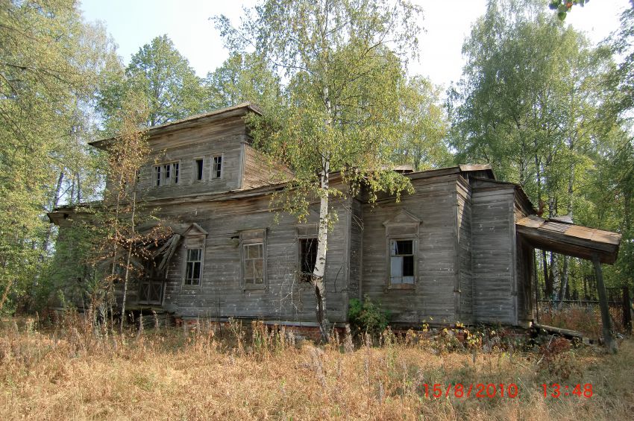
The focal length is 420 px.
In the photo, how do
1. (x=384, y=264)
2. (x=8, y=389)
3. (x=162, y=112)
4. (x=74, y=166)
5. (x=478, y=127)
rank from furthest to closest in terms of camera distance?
(x=162, y=112) > (x=478, y=127) > (x=74, y=166) > (x=384, y=264) > (x=8, y=389)

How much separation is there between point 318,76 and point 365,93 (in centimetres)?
145

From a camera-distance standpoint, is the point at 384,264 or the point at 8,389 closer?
the point at 8,389

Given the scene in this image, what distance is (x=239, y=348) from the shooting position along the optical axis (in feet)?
29.1

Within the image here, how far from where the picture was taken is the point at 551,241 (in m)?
12.7

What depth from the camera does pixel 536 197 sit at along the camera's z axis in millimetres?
23219

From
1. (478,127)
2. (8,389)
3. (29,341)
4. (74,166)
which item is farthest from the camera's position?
(478,127)

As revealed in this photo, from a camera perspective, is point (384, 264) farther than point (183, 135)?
No

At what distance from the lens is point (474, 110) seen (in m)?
24.0

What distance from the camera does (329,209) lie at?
533 inches

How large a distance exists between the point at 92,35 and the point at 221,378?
30.3 meters

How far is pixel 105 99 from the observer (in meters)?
26.0

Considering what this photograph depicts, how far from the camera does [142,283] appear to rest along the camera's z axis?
17109 mm

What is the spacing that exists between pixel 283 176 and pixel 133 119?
205 inches

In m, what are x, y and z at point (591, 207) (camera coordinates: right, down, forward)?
(13.71, -0.15, 21.19)

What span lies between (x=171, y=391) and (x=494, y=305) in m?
9.74

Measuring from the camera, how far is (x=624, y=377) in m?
7.92

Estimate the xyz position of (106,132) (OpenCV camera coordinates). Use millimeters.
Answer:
(-12730, -4732, 25594)

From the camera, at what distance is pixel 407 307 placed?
42.5ft

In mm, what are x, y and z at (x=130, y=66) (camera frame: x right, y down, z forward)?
(-12935, -9966, 29328)

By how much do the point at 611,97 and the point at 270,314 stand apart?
14.1 meters

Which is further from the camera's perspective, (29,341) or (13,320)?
(13,320)

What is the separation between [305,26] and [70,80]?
674 cm
